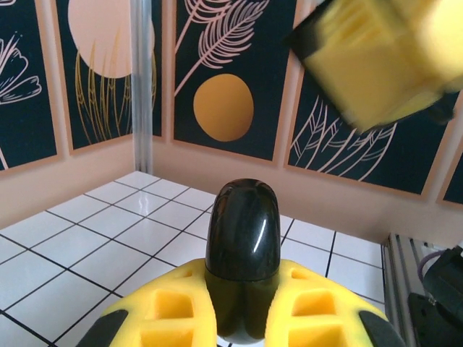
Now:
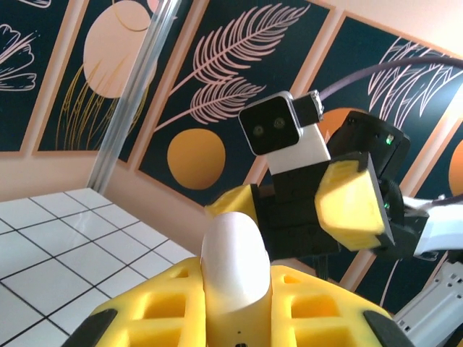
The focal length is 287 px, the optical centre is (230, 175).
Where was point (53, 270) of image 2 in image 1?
[112, 251]
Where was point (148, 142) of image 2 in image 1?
[173, 109]
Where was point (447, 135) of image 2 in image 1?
out of view
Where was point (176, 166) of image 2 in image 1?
[207, 123]
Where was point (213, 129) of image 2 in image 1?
[230, 70]
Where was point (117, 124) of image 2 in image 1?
[139, 102]
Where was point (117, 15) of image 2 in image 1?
out of view
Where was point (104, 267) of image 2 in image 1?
[160, 238]
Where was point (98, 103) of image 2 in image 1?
[111, 86]
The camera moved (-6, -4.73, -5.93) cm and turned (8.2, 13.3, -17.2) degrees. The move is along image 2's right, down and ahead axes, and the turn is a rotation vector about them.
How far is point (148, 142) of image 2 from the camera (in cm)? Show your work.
Match in image 1: (173, 109)
Lens distortion: small
With the camera's turn undone = (173, 109) rotated by (-8.2, -13.3, 17.2) degrees = (120, 123)
Parallax in x = 120 - 148 = -28 px
Pixels from centre = 120 - 230 = -110 px
Depth = (focal length · move right - pixels from centre · move ahead) / parallax = (287 · (-6) - (-110) · (-5.93)) / (-28) = (-1722 - 652.3) / (-28) = -2374.3 / (-28) = 84.8 cm
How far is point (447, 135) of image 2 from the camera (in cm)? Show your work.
Match in image 1: out of view, so can't triangulate
Depth by eye ≈ 68.3 cm
